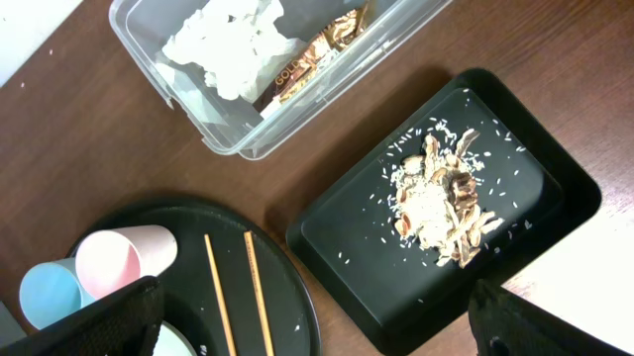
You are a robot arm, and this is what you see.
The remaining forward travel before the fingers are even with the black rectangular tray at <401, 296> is 0.21 m.
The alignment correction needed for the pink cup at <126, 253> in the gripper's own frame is 0.21 m left and 0.15 m down.
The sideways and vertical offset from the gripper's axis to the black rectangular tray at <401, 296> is 0.10 m right and 0.21 m down.
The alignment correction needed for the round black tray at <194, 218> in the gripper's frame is 0.15 m left and 0.14 m down.
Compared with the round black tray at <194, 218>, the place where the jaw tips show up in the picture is lower.
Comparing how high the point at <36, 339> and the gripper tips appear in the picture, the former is lower.
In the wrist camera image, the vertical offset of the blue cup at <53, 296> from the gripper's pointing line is 0.21 m down.
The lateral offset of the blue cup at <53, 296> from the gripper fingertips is 0.30 m left.
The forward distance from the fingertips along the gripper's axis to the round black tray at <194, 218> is 0.27 m.
